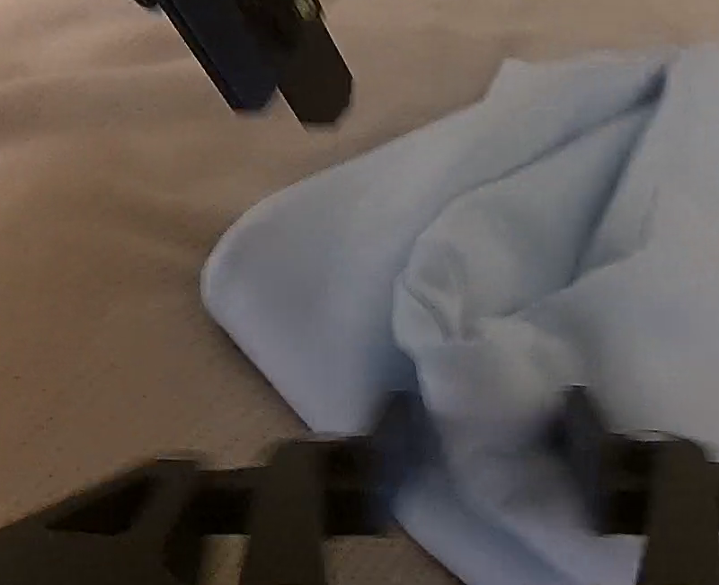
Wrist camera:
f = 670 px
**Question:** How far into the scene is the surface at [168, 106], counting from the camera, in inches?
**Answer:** 8.8 inches

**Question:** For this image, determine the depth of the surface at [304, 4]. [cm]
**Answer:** 14.4 centimetres

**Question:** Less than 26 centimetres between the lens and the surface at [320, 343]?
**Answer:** yep

